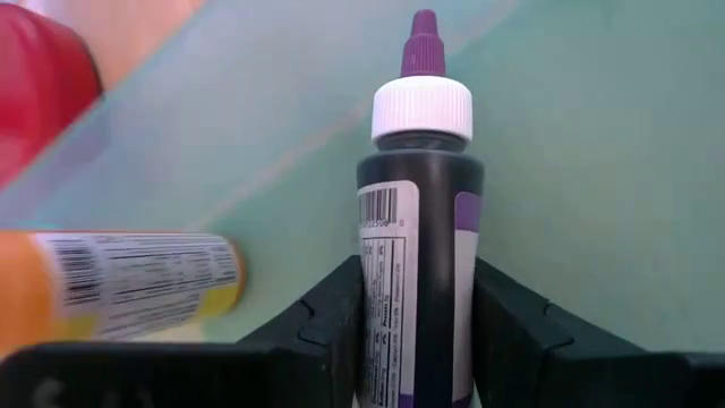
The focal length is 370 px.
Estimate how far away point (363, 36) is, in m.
0.139
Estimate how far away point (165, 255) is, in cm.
11.5
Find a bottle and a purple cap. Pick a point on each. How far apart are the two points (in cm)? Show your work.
Bottle: pixel (419, 179), depth ≈ 8.3 cm
Purple cap: pixel (424, 56), depth ≈ 9.5 cm
Gap in the image plane ≈ 3.3 cm
Depth gap = 9.5 − 8.3 = 1.2 cm
Distance = √(gap in the image plane² + depth gap²) = √(3.3² + 1.2²) = 3.5 cm
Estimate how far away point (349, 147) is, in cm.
13.8
